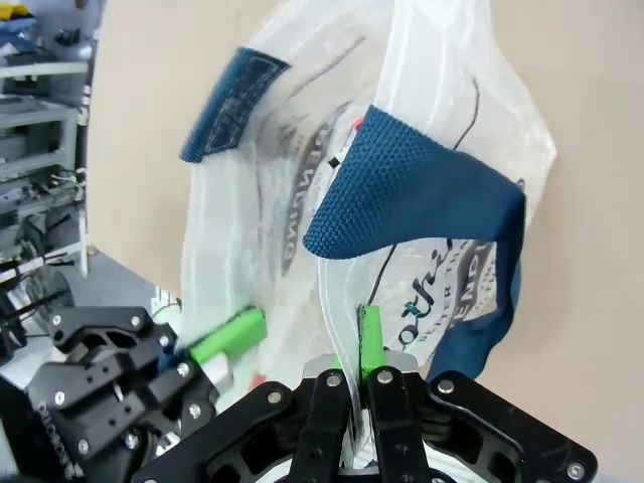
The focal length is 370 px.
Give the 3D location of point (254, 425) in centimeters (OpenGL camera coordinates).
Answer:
(-2.0, -4.8, -9.0)

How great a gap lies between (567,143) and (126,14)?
59.9cm

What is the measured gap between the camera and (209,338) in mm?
155

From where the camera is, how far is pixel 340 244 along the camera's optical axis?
0.110 metres

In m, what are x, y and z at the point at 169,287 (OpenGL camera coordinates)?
(-0.233, -0.058, -0.503)

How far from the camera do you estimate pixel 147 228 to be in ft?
1.597

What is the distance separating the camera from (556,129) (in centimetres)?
27.0

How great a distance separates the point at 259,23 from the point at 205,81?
3.80 inches

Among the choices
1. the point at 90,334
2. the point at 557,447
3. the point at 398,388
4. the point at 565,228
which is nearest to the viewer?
the point at 557,447

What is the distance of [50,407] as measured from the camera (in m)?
0.106

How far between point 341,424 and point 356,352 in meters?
0.035

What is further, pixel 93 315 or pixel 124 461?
pixel 93 315

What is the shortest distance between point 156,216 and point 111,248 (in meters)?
0.150

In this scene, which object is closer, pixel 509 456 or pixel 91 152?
pixel 509 456

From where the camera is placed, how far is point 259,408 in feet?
0.315

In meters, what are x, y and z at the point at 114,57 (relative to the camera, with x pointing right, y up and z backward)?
(-0.331, 0.294, -0.445)

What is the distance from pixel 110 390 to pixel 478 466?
0.443ft

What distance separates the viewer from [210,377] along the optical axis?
145 millimetres

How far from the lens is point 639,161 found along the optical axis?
243 mm

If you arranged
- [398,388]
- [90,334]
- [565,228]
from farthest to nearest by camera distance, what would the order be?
[565,228] → [90,334] → [398,388]

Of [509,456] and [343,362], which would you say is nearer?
[509,456]

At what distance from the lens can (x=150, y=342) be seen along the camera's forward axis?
0.145 metres

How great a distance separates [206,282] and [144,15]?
1.569 feet
